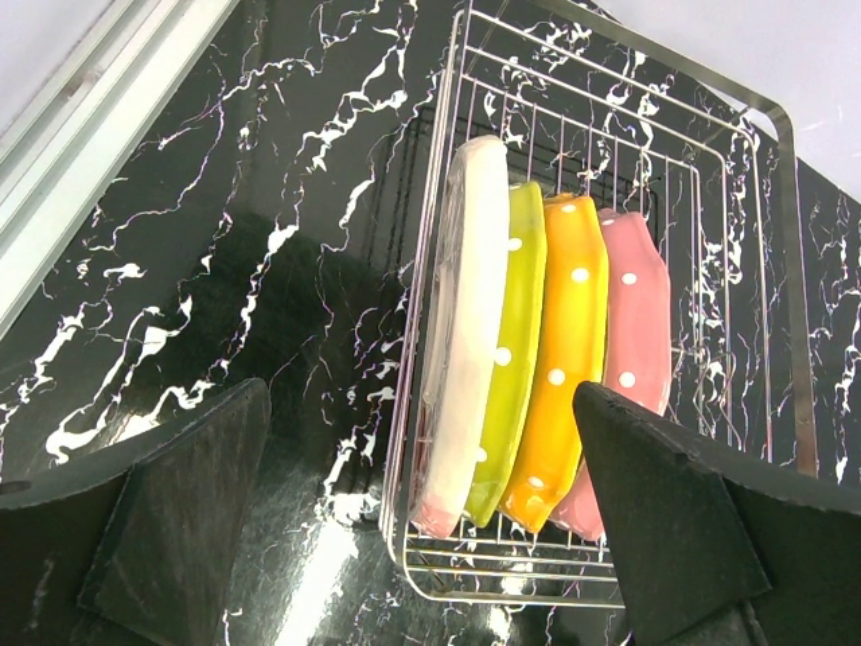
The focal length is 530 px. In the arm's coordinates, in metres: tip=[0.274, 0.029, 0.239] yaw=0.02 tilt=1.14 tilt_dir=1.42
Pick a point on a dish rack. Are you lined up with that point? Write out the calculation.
Dish rack: pixel (593, 131)
Where the gripper would land, going straight down: (306, 432)
Error right in the picture ≈ 0.253 m
Error up in the picture ≈ 0.294 m
Picture right, in the arm's axes = (cos(yaw), sin(yaw)) = (cos(0.02), sin(0.02)) = (1.000, 0.020)
Picture up, in the arm's axes = (-sin(yaw), cos(yaw)) = (-0.020, 1.000)
Move = error right · picture right + error up · picture up = 0.253 · (1.000, 0.020) + 0.294 · (-0.020, 1.000) = (0.247, 0.299) m
Target = tip + move = (0.274, 0.029) + (0.247, 0.299) = (0.521, 0.328) m
Distance to move = √(0.247² + 0.299²) = 0.388 m
Lined up (within 0.02 m)? 0.388 ≥ 0.02, so no
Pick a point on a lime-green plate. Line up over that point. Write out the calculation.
Lime-green plate: pixel (528, 242)
Where the gripper would land, going straight down: (306, 432)
Error right in the picture ≈ 0.060 m
Error up in the picture ≈ 0.073 m
Picture right, in the arm's axes = (cos(yaw), sin(yaw)) = (cos(0.02), sin(0.02)) = (1.000, 0.020)
Picture up, in the arm's axes = (-sin(yaw), cos(yaw)) = (-0.020, 1.000)
Move = error right · picture right + error up · picture up = 0.060 · (1.000, 0.020) + 0.073 · (-0.020, 1.000) = (0.059, 0.074) m
Target = tip + move = (0.274, 0.029) + (0.059, 0.074) = (0.333, 0.103) m
Distance to move = √(0.059² + 0.074²) = 0.095 m
Lined up before moving (within 0.02 m)? 0.095 ≥ 0.02, so no
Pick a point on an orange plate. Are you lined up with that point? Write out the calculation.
Orange plate: pixel (579, 272)
Where the gripper would land, going straight down: (306, 432)
Error right in the picture ≈ 0.085 m
Error up in the picture ≈ 0.062 m
Picture right, in the arm's axes = (cos(yaw), sin(yaw)) = (cos(0.02), sin(0.02)) = (1.000, 0.020)
Picture up, in the arm's axes = (-sin(yaw), cos(yaw)) = (-0.020, 1.000)
Move = error right · picture right + error up · picture up = 0.085 · (1.000, 0.020) + 0.062 · (-0.020, 1.000) = (0.084, 0.064) m
Target = tip + move = (0.274, 0.029) + (0.084, 0.064) = (0.358, 0.093) m
Distance to move = √(0.084² + 0.064²) = 0.106 m
Lined up (within 0.02 m)? 0.106 ≥ 0.02, so no
